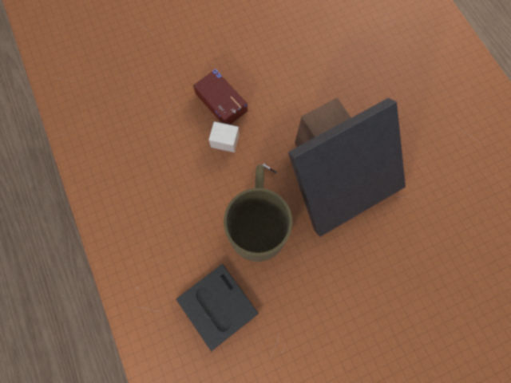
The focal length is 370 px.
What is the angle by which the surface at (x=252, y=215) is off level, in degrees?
0

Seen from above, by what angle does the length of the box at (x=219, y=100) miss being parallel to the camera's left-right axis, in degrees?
50

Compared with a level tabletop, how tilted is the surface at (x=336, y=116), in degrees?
0

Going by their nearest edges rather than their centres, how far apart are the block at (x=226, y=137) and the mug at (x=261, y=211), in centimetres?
4.8

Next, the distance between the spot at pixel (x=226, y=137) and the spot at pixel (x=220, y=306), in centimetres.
20.5

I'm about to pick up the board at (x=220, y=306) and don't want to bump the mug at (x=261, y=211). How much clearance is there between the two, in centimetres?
2.1

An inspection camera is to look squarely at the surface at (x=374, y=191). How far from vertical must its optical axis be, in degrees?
50

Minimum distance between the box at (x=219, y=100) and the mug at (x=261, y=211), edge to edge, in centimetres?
8.2

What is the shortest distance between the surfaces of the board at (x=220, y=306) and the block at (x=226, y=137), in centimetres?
14.5

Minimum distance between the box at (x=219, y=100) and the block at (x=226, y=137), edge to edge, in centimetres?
0.5

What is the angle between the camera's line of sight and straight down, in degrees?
15

